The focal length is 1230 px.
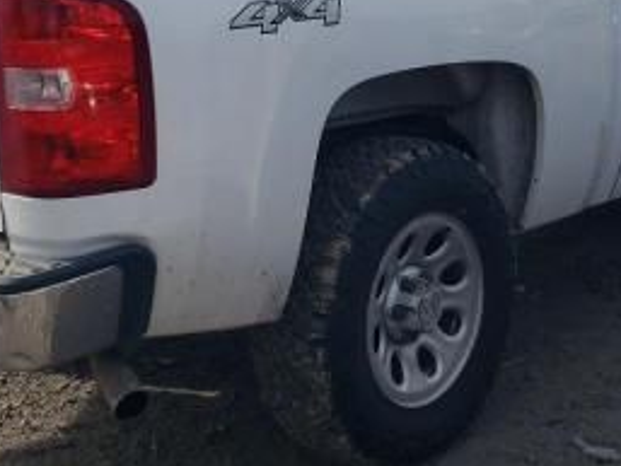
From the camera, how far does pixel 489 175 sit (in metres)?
3.72

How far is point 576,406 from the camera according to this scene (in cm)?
386

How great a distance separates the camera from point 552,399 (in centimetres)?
391

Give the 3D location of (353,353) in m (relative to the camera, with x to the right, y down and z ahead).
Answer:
(0.11, 0.30, 3.11)

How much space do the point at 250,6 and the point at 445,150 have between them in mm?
861

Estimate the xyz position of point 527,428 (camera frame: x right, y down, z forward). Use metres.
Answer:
(0.65, 0.58, 3.72)

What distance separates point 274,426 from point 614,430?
3.33ft

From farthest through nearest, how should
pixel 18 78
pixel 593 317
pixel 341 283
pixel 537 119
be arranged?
1. pixel 593 317
2. pixel 537 119
3. pixel 341 283
4. pixel 18 78

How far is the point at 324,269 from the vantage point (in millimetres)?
3047

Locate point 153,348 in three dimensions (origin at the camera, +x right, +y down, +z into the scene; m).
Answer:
(-0.48, 0.35, 3.84)

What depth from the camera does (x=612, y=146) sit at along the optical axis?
12.9 feet

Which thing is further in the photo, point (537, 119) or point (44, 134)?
point (537, 119)

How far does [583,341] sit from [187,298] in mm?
2026

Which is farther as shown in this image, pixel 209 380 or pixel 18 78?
pixel 209 380

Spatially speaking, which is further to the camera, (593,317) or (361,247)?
(593,317)

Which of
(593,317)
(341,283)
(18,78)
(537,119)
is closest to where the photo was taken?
(18,78)

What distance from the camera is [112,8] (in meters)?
2.50

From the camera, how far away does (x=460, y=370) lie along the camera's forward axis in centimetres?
350

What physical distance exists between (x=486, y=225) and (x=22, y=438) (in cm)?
153

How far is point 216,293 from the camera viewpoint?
111 inches

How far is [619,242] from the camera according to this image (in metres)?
5.45

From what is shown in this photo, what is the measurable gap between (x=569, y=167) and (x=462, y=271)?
1.88 ft

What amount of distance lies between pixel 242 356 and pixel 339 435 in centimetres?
120
